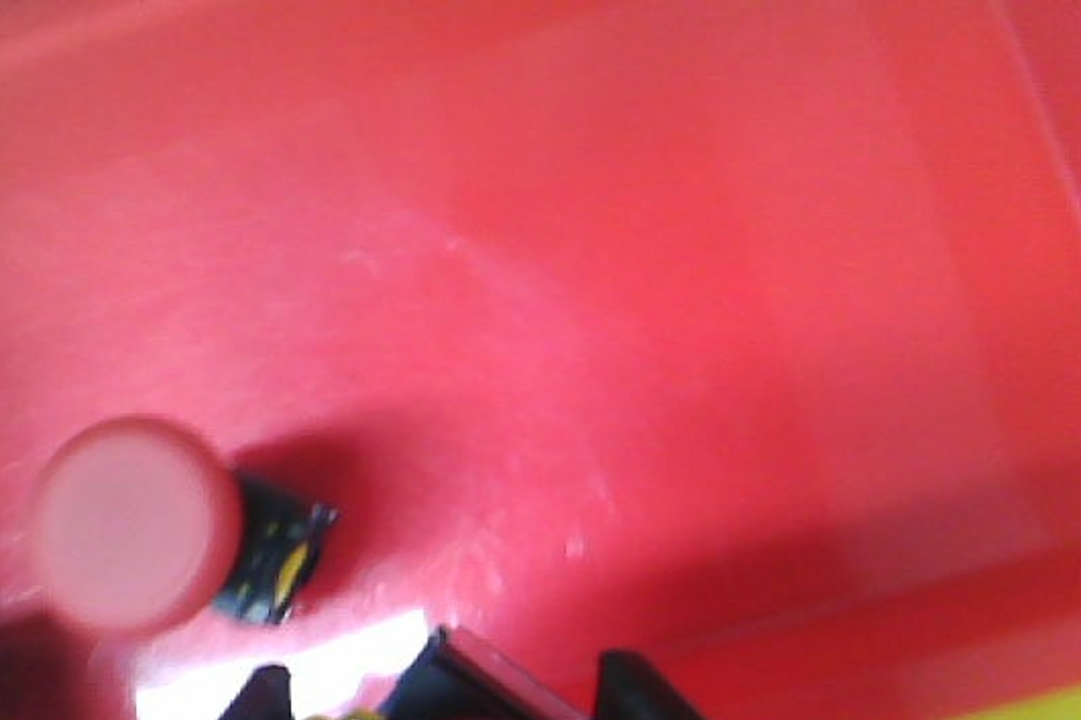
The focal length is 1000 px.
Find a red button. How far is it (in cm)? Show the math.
Position in the image: (135, 513)
Edges: (135, 417), (135, 633)
Span in the image = 633 − 417 = 216 px
Real span ≈ 3.7 cm
Depth = focal length × real span / span in the image = 1000 × 3.7 / 216 = 17.1 cm
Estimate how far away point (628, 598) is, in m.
0.24
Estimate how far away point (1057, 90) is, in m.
0.24
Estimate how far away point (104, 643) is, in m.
0.25
